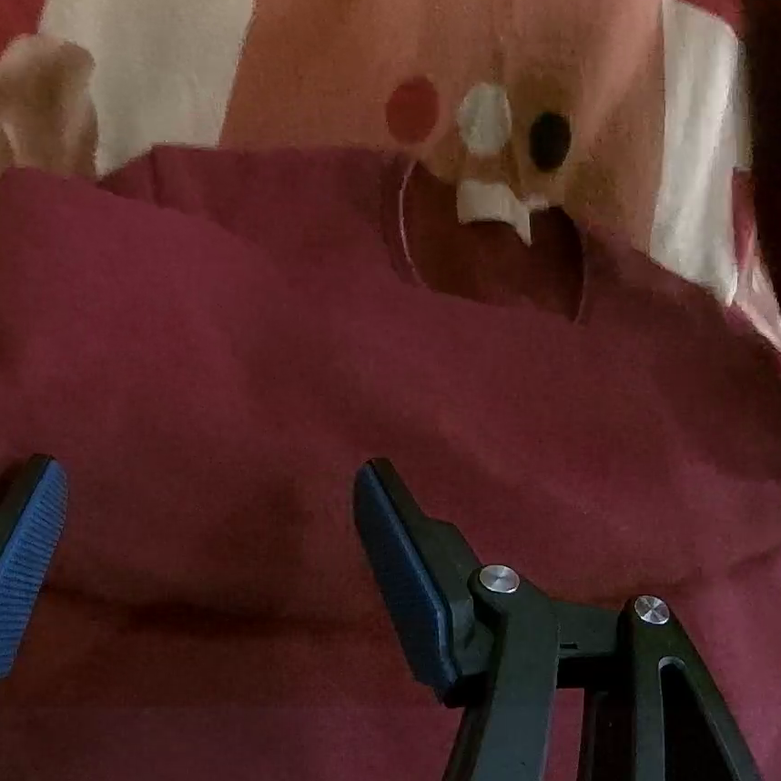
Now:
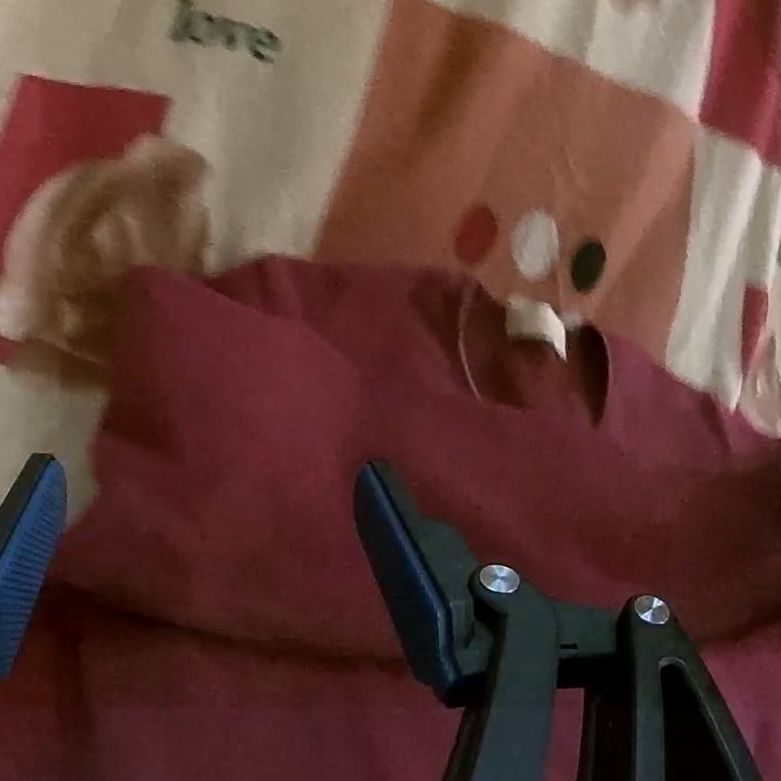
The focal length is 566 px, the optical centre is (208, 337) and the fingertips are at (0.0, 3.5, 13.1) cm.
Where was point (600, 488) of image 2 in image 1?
[582, 396]
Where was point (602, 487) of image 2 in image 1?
[584, 395]
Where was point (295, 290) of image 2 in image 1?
[196, 184]
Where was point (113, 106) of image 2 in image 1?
out of view
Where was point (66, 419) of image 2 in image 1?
out of view
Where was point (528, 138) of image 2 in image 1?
[465, 3]
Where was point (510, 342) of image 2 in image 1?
[462, 228]
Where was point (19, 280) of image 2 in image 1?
out of view
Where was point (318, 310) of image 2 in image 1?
[225, 204]
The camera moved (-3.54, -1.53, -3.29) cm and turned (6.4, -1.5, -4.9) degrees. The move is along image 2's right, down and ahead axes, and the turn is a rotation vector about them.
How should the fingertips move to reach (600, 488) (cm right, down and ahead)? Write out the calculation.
Same point in image 1: (582, 396)
Lens distortion: too large to triangulate
Estimated depth ≈ 20.7 cm
Right of the camera ≈ 18.0 cm
Down from the camera ≈ 6.9 cm
From the fingertips = (right, down, depth) − fingertips = (18.0, 6.9, 20.7) − (0.0, 3.5, 13.1) = (18.0, 3.4, 7.6) cm
Between the fingers? no
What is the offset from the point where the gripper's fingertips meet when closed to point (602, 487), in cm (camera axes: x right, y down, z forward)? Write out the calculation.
Same point in image 1: (584, 395)
Lens distortion: too large to triangulate
Estimated depth ≈ 20.7 cm
Right of the camera ≈ 18.1 cm
Down from the camera ≈ 6.9 cm
From the fingertips = (right, down, depth) − fingertips = (18.1, 6.9, 20.7) − (0.0, 3.5, 13.1) = (18.1, 3.4, 7.6) cm
Between the fingers? no
